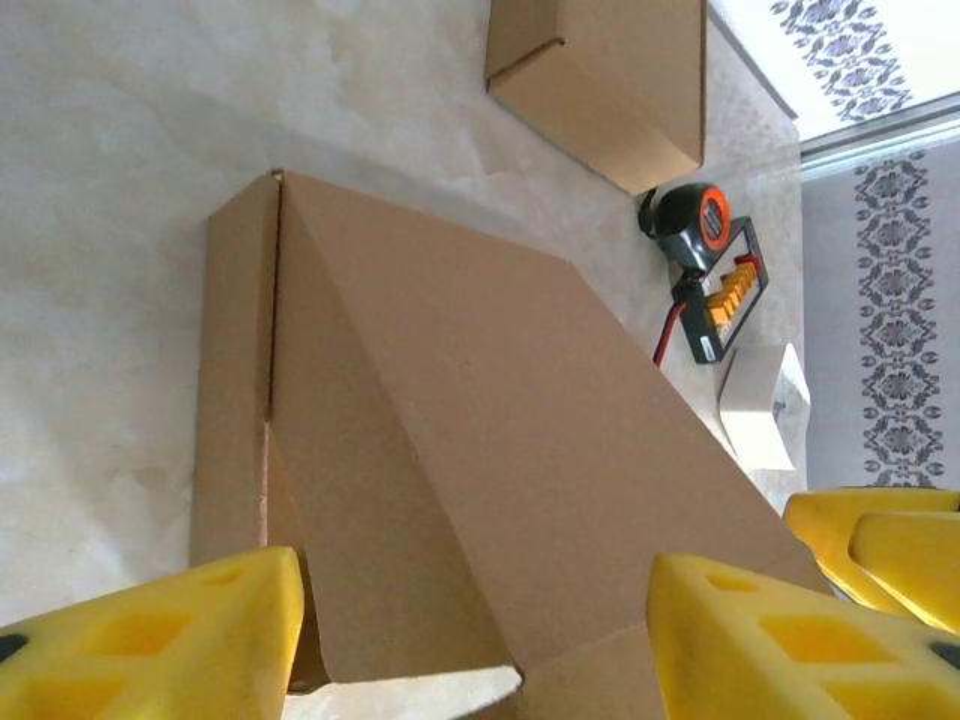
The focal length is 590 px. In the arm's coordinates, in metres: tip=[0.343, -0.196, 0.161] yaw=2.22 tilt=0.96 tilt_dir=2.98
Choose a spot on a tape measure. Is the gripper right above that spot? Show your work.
Tape measure: pixel (693, 225)
Going straight down, the gripper lands at: (160, 510)
Offset right in the image ≈ 0.311 m
Offset up in the image ≈ 0.175 m
Image right, in the arm's axes = (cos(yaw), sin(yaw)) = (cos(2.22), sin(2.22)) = (-0.605, 0.797)
Image up, in the arm's axes = (-sin(yaw), cos(yaw)) = (-0.797, -0.605)
Move = offset right · image right + offset up · image up = 0.311 · (-0.605, 0.797) + 0.175 · (-0.797, -0.605) = (-0.328, 0.142) m
Target = tip + move = (0.343, -0.196) + (-0.328, 0.142) = (0.015, -0.054) m
Length of the move = √((-0.328)² + 0.142²) = 0.357 m
Lined up (within 0.02 m)? 0.357 ≥ 0.02, so no
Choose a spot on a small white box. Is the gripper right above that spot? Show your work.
Small white box: pixel (765, 407)
Going straight down, the gripper lands at: (160, 510)
Offset right in the image ≈ 0.418 m
Offset up in the image ≈ 0.057 m
Image right, in the arm's axes = (cos(yaw), sin(yaw)) = (cos(2.22), sin(2.22)) = (-0.605, 0.797)
Image up, in the arm's axes = (-sin(yaw), cos(yaw)) = (-0.797, -0.605)
Move = offset right · image right + offset up · image up = 0.418 · (-0.605, 0.797) + 0.057 · (-0.797, -0.605) = (-0.298, 0.299) m
Target = tip + move = (0.343, -0.196) + (-0.298, 0.299) = (0.045, 0.103) m
Length of the move = √((-0.298)² + 0.299²) = 0.422 m
Lined up (within 0.02 m)? 0.422 ≥ 0.02, so no
